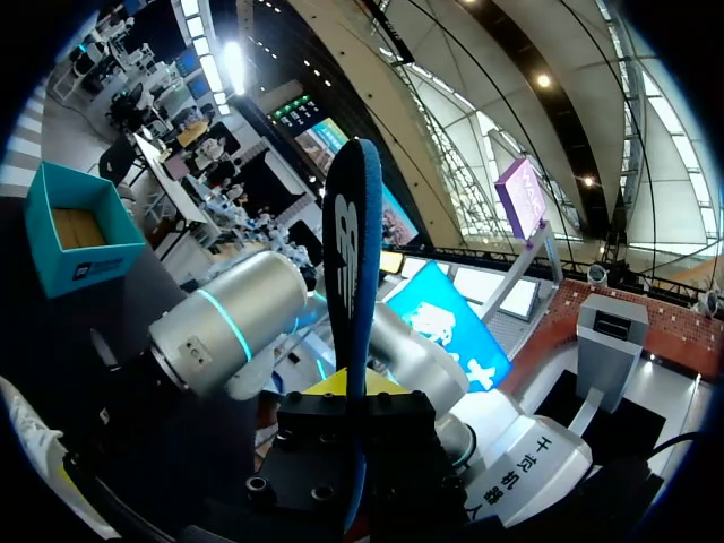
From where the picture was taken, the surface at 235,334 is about 20 cm away.
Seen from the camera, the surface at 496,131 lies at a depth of 398 cm.
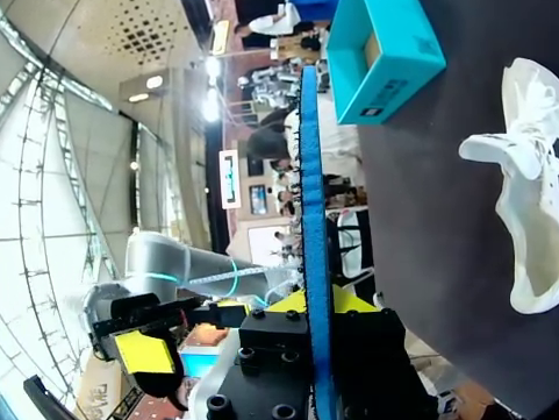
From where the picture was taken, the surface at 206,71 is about 552 cm away.
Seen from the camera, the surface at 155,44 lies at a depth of 473 cm.
